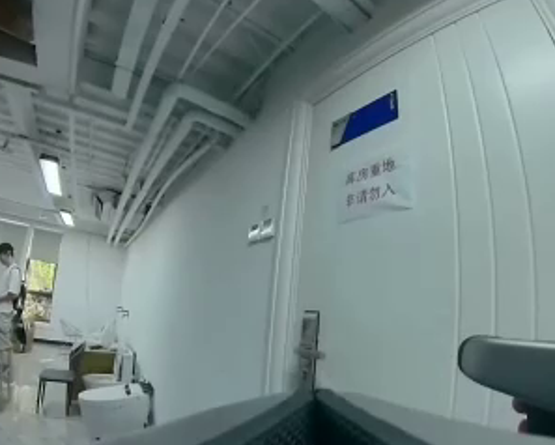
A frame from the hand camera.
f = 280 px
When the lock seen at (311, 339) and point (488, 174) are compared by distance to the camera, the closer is point (488, 174).
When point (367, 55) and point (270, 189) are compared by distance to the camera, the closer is point (367, 55).
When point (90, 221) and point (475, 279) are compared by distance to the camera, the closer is point (475, 279).
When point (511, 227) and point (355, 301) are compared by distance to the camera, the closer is point (511, 227).
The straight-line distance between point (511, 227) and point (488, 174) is 13 cm.
